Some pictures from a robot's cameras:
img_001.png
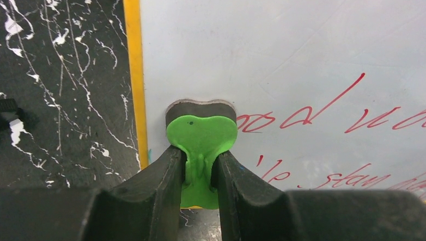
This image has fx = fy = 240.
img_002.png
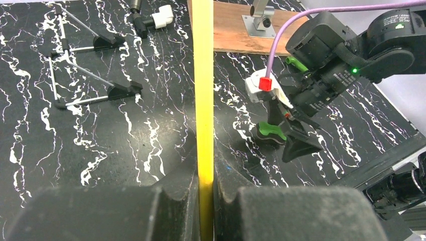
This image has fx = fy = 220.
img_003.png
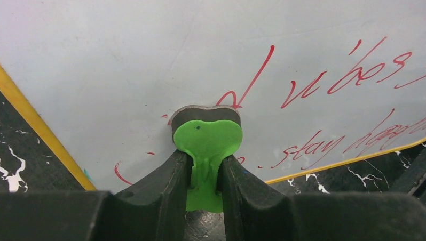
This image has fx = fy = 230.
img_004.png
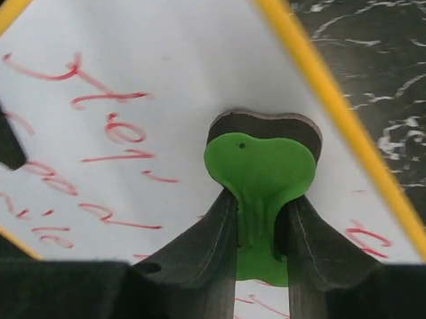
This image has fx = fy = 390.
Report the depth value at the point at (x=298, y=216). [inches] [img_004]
4.3 inches.

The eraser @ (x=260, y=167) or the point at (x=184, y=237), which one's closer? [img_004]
The point at (x=184, y=237).

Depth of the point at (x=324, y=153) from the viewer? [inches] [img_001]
6.8 inches.

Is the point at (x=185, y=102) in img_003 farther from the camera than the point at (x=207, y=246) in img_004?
Yes.

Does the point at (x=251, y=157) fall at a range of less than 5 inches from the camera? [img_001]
No.

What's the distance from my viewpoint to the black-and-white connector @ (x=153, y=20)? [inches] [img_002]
22.7 inches.

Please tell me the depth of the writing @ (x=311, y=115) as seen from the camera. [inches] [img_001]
5.6 inches.

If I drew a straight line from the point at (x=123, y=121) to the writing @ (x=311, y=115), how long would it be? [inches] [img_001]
6.7 inches.

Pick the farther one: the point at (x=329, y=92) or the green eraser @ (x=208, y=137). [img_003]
The point at (x=329, y=92).

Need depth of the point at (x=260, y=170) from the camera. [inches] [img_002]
18.3 inches.

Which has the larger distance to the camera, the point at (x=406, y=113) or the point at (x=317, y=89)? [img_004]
The point at (x=406, y=113).

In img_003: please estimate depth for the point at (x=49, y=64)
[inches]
3.5 inches.

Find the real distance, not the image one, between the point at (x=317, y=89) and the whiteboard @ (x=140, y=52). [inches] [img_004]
2.5 inches.

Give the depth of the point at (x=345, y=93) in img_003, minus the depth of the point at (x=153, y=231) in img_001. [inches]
3.6 inches.

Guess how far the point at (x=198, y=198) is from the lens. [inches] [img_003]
5.5 inches.

